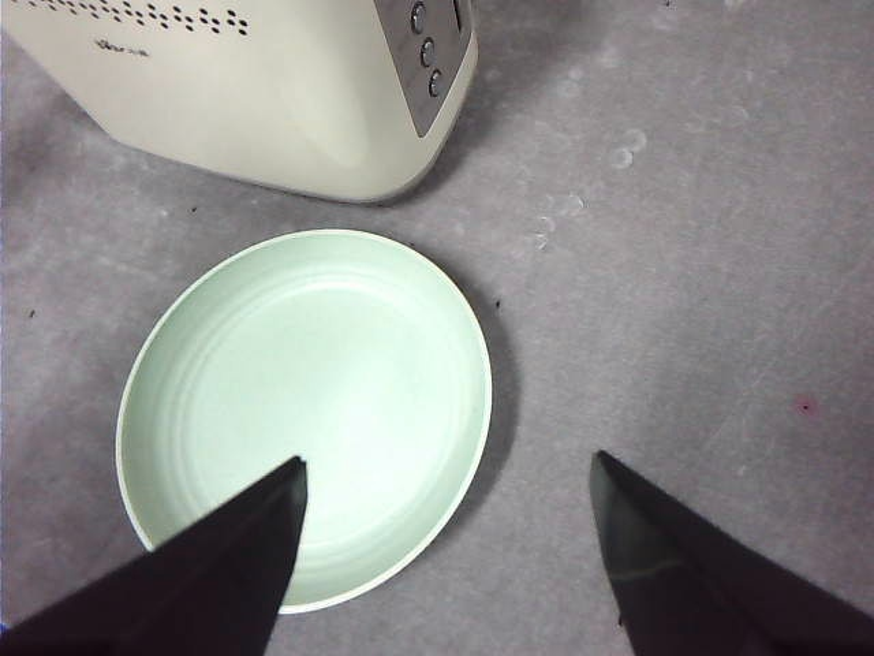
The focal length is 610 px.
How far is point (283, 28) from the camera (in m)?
0.251
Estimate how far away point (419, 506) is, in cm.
30.0
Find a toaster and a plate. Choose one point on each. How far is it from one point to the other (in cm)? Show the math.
Toaster: at (329, 99), depth ≈ 28.8 cm
Plate: at (325, 347), depth ≈ 35.0 cm
Difference in the image plane ≈ 11.9 cm
Depth difference = 35.0 − 28.8 = 6.2 cm
Distance = √(difference in the image plane² + depth difference²) = √(11.9² + 6.2²) = 13.4 cm
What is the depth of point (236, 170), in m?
0.380
